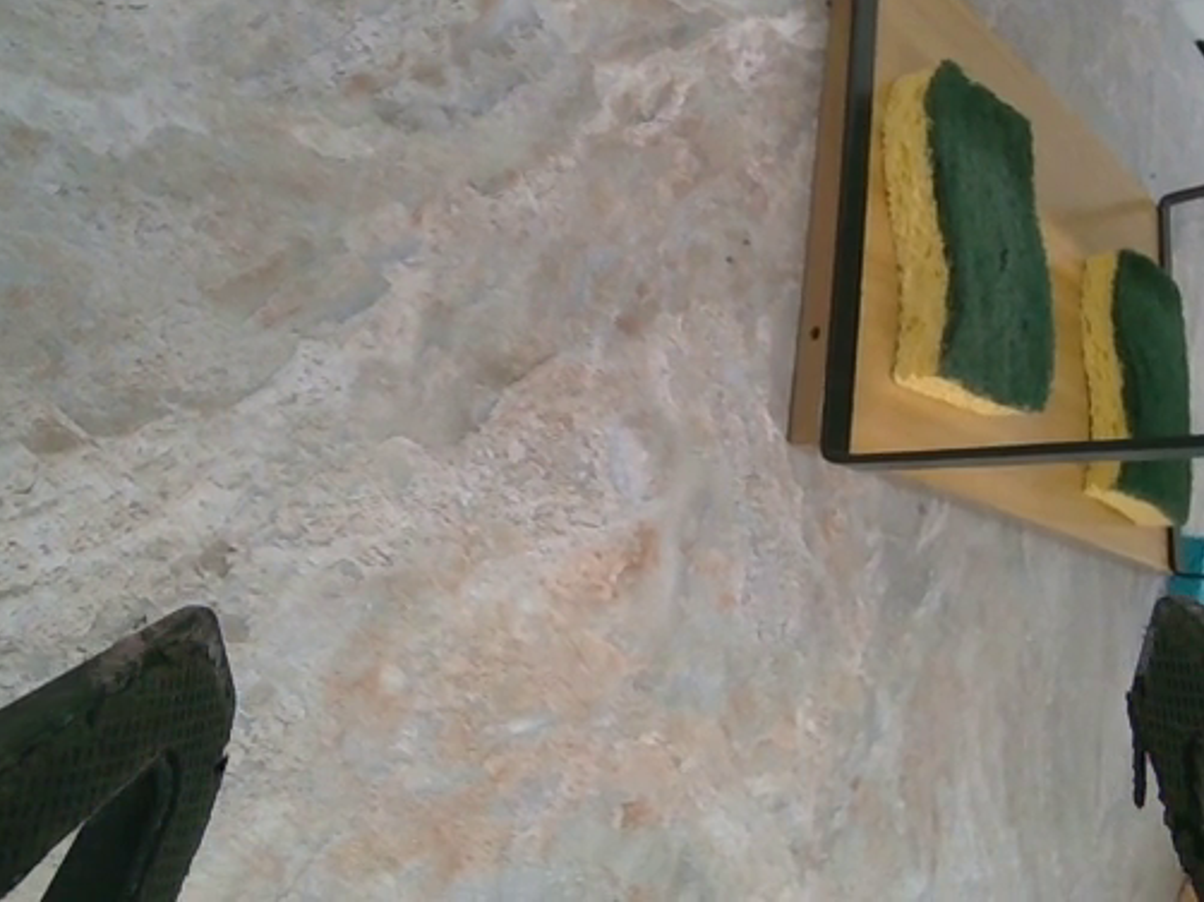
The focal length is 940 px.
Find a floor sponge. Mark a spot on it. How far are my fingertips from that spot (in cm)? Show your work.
Where the fingertips would meet: at (681, 654), depth ≈ 9.6 cm
Floor sponge: at (977, 320), depth ≈ 30.5 cm
Forward = object depth - fingertip depth = 30.5 - 9.6 = 20.9 cm
Right of the fingertips ≈ 9.9 cm
Down from the fingertips ≈ -3.6 cm
Straight-line distance = √(forward² + right² + down²) = √(20.9² + 9.9² + (-3.6)²) = 23.4 cm
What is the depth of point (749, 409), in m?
0.275
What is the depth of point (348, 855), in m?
0.179
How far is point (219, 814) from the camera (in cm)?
16.5
